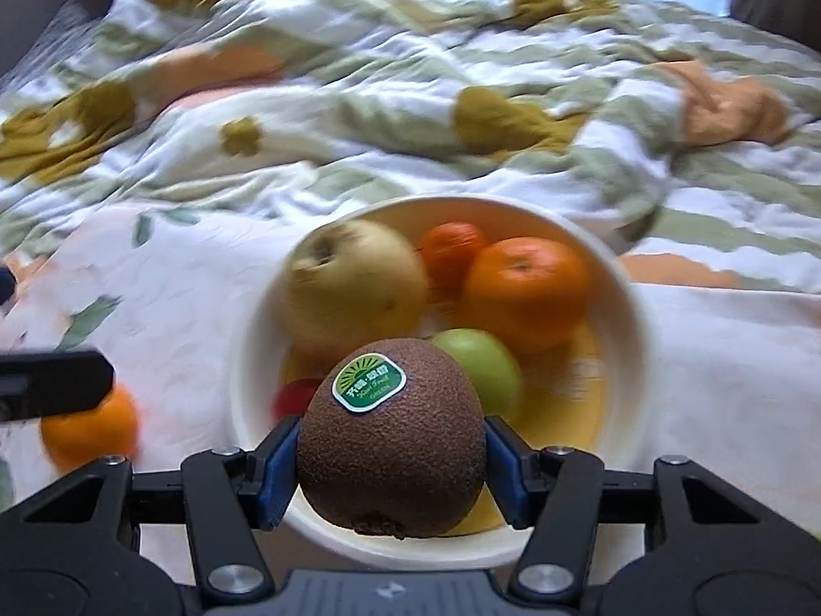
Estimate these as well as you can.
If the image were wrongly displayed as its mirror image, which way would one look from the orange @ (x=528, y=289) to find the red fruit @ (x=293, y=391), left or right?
right
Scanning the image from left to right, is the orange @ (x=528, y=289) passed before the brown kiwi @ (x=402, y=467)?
no
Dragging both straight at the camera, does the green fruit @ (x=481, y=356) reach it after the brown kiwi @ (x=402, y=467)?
yes
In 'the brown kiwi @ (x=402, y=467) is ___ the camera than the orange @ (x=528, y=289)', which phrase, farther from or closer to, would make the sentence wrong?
farther from
